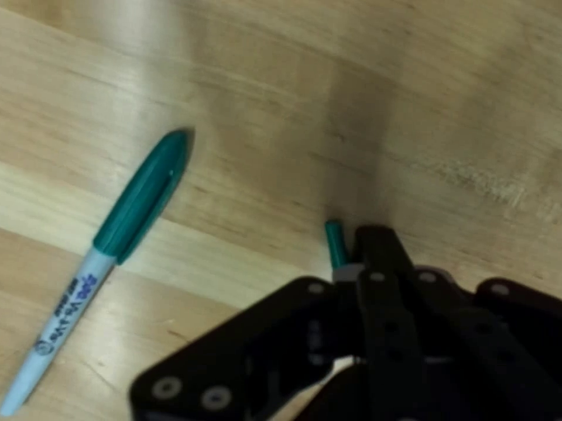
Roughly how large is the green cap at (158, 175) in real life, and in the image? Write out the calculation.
Real size ≈ 5.5 cm
Opposite edges: (107, 255), (187, 131)
Apparent size = sqrt((187 - 107)^2 + (255 - 131)^2) = 148 px
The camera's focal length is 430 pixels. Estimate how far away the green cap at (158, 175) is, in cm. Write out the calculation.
Depth = focal length * real size / apparent size = 430 * 5.5 / 148 = 16.0 cm
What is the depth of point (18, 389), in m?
0.179
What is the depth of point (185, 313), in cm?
17.7
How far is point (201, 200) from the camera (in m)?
0.164
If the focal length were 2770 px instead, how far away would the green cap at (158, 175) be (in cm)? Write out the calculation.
Depth = focal length * real size / apparent size = 2770 * 5.5 / 148 = 102.9 cm
